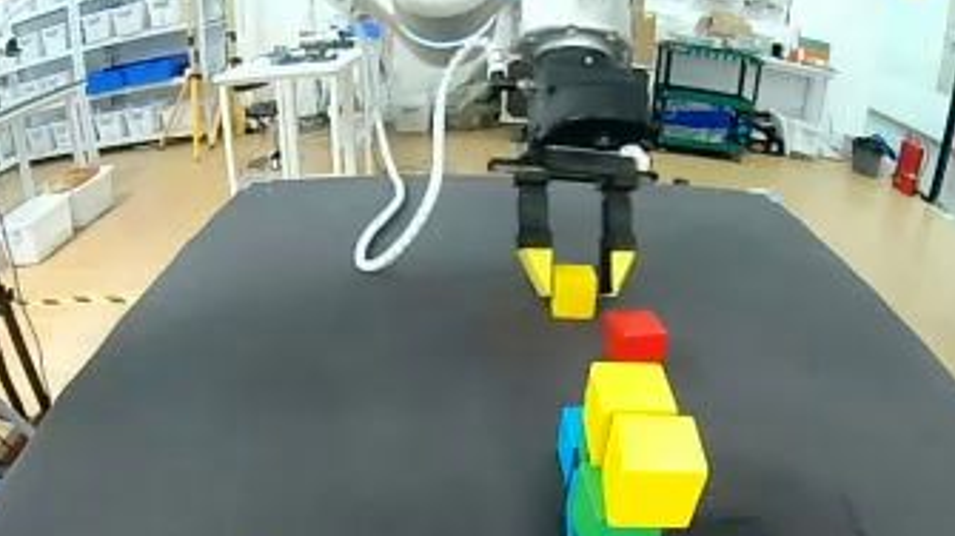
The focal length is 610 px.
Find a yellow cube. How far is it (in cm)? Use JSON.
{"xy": [654, 471], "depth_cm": 19.2}
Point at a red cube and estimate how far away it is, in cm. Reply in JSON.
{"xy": [634, 335], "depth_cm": 37.5}
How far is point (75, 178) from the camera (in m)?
2.58
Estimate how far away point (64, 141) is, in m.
3.64
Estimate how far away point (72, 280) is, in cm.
206.0
